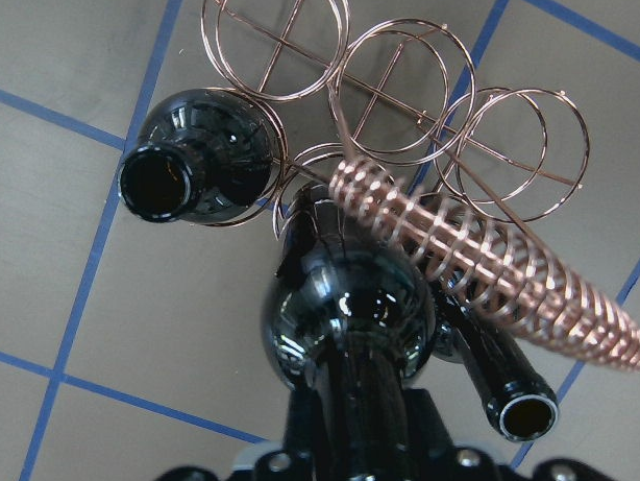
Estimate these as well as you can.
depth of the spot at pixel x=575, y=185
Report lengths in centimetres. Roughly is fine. It's 34 cm away.
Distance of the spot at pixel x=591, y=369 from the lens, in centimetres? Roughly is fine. Approximately 49 cm.
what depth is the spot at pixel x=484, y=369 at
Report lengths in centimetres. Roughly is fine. Looks like 22 cm.
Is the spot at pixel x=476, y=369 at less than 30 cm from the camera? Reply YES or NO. YES.
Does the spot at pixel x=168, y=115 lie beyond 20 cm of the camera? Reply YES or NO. YES.
